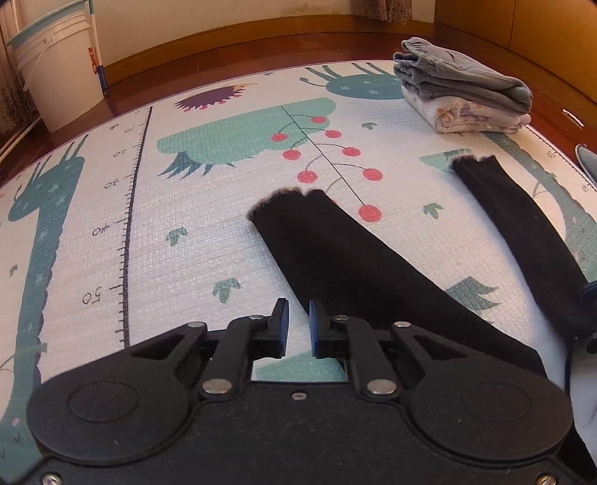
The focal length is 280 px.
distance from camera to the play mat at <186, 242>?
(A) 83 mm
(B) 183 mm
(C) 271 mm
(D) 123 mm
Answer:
(C)
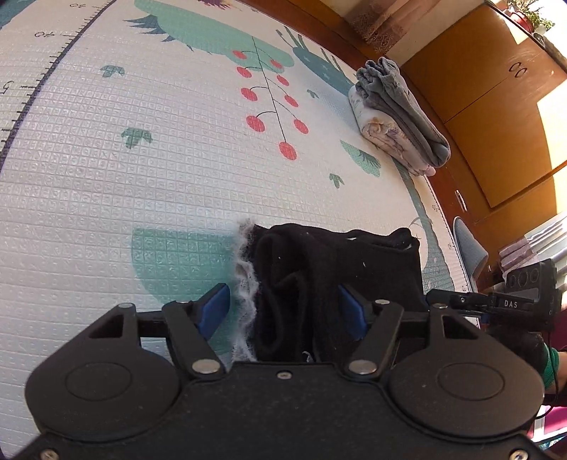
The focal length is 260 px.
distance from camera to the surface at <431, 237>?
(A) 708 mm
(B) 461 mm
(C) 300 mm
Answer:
(B)
